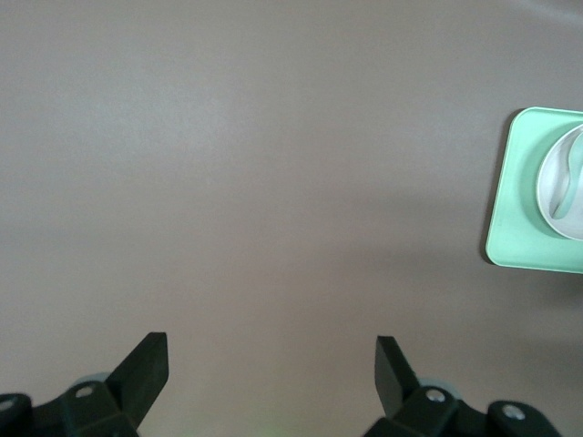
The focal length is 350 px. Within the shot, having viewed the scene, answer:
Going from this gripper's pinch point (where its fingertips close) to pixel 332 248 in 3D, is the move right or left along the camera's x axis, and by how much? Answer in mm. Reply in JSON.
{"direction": "right", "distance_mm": 75}

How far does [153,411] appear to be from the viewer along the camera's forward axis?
653 mm

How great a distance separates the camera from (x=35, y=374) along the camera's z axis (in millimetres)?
636

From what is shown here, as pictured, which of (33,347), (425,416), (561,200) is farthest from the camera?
(33,347)

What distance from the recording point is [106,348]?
24.78 inches

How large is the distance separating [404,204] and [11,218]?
2.169 ft

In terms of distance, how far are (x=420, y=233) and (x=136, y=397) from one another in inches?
21.82

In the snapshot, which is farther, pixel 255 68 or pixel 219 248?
pixel 219 248

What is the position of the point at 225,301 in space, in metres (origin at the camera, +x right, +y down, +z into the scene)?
(-0.121, 0.139, 0.618)

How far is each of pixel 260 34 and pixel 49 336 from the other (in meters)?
0.632

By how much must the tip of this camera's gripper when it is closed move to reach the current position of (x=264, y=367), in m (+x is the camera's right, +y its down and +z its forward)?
(-0.044, 0.202, 0.476)

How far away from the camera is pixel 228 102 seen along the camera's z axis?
0.561 metres

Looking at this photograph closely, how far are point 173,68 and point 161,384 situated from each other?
20.75 inches

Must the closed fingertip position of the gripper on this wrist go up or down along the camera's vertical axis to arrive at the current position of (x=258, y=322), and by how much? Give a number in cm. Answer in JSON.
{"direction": "down", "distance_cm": 11.6}

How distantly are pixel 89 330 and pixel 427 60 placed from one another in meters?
0.732

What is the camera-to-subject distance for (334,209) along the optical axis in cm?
59.4

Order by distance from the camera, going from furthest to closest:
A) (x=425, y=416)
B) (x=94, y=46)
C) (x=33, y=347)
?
(x=33, y=347)
(x=94, y=46)
(x=425, y=416)

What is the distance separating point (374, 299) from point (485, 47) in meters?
0.447

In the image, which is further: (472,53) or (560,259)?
(560,259)

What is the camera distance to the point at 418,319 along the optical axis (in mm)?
630

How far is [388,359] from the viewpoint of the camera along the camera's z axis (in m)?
0.129

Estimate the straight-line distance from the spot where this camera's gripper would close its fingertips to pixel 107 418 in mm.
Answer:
86

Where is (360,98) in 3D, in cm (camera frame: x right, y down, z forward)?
(10.6, -19.8, 56.4)

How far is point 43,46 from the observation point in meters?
0.542

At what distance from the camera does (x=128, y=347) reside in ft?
2.066

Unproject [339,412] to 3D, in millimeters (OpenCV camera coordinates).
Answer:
(85, 358, 659)

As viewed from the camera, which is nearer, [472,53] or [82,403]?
[82,403]
